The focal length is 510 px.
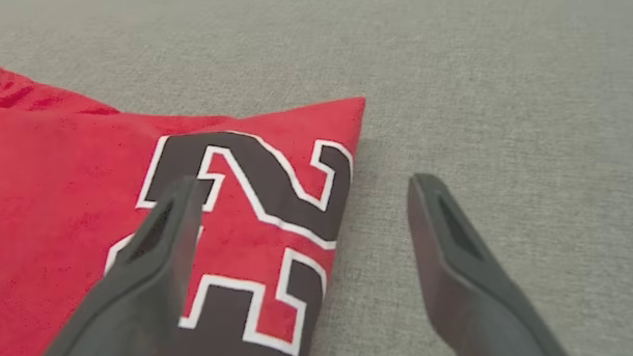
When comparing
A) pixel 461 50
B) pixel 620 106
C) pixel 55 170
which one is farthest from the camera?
pixel 461 50

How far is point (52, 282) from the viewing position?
0.527 feet

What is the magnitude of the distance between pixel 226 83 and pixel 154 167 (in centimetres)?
11.4

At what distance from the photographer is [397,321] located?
0.553ft

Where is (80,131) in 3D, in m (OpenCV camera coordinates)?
(-0.092, -0.018, 0.195)

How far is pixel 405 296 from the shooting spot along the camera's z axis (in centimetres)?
17.4

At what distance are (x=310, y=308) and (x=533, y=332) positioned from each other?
0.291 feet

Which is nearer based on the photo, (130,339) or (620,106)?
(130,339)

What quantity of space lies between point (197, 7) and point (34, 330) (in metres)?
0.286

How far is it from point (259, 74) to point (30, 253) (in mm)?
156

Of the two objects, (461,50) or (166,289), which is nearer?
(166,289)

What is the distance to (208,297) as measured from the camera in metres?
0.148

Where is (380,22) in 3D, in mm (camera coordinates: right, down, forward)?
(38, -96, 310)

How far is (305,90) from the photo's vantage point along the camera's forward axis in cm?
26.3

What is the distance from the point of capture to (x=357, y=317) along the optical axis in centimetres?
17.2

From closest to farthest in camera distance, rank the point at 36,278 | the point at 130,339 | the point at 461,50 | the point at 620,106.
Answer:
the point at 130,339 → the point at 36,278 → the point at 620,106 → the point at 461,50

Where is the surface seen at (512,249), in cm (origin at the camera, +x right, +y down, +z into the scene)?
(6.7, 2.4, 18.0)

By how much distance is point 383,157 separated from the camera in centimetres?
21.9

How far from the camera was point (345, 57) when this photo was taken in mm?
281

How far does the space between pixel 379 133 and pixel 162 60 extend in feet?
0.536

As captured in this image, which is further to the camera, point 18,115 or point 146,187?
point 18,115

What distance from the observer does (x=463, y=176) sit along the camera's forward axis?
205 millimetres

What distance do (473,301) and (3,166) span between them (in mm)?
191
